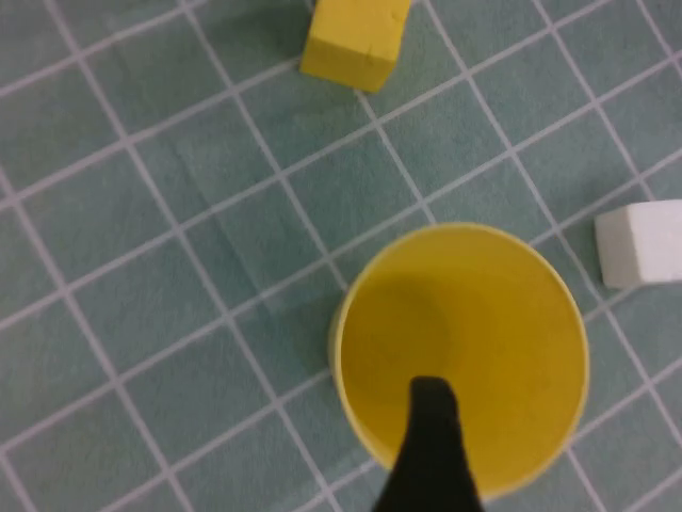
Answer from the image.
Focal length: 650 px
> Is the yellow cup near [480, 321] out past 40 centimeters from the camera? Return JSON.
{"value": false}
